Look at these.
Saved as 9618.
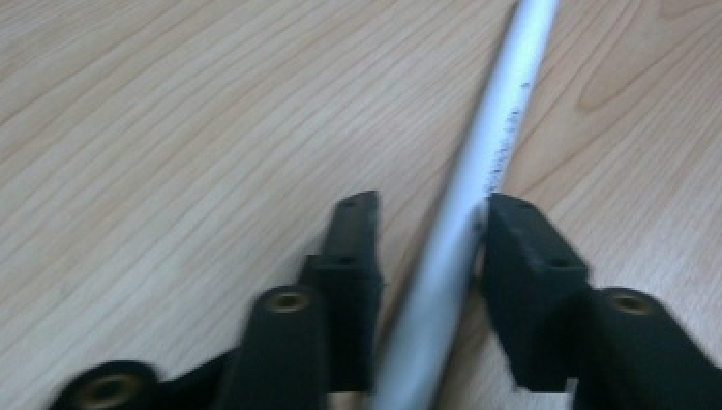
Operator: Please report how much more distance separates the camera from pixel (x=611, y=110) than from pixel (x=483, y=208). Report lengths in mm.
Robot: 34 mm
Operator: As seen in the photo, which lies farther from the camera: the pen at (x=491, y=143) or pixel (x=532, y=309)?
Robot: the pen at (x=491, y=143)
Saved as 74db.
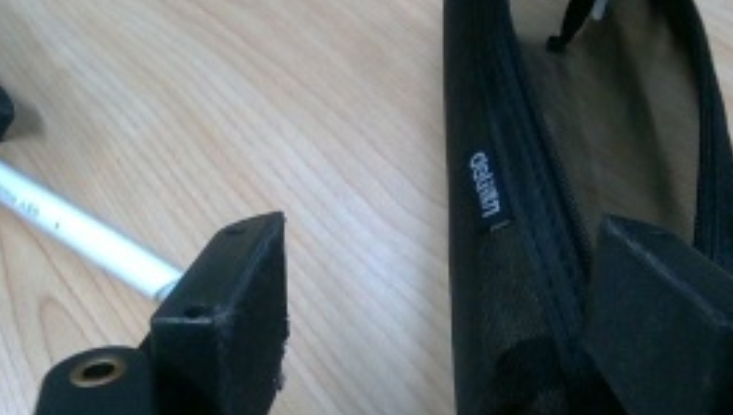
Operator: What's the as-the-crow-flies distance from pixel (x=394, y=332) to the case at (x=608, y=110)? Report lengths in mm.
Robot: 132 mm
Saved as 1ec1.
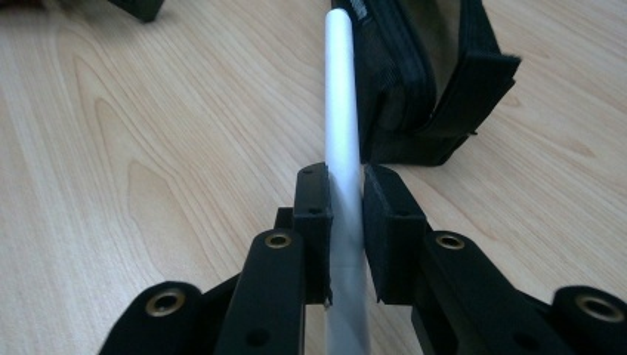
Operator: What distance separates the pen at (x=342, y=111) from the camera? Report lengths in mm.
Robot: 125 mm
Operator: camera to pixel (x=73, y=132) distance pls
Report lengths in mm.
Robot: 187 mm
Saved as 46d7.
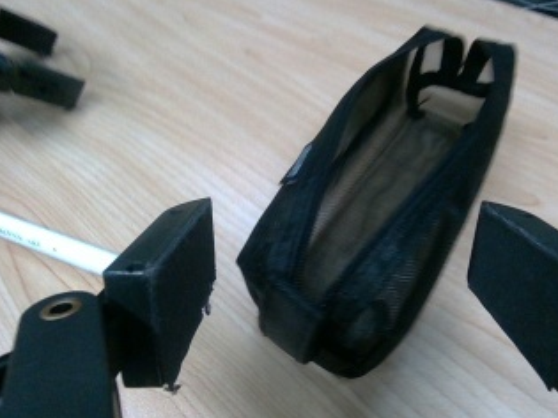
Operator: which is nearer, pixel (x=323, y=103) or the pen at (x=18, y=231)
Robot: the pen at (x=18, y=231)
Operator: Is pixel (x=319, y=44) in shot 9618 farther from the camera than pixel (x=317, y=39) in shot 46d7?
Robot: nope
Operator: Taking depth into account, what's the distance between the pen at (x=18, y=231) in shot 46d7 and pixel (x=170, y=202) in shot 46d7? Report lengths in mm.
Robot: 80 mm
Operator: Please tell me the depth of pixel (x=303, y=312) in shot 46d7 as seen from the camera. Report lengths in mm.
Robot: 113 mm
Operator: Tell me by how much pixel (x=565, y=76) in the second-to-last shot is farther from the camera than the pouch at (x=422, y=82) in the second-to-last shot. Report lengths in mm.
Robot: 99 mm
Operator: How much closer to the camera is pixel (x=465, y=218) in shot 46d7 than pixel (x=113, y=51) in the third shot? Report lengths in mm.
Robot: 86 mm
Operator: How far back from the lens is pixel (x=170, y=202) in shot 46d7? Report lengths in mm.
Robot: 232 mm
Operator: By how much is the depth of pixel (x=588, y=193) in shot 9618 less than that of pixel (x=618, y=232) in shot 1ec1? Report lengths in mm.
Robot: 45 mm
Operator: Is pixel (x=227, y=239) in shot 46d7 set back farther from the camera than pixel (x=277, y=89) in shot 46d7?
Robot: nope
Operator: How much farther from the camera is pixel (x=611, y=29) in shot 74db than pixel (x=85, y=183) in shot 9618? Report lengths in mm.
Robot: 127 mm
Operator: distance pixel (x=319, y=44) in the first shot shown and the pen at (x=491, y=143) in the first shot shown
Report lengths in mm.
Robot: 70 mm
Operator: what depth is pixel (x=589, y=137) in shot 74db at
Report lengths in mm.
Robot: 242 mm
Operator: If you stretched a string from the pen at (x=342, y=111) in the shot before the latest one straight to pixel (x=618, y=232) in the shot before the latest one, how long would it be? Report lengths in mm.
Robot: 161 mm
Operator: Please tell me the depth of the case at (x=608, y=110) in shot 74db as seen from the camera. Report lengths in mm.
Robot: 245 mm
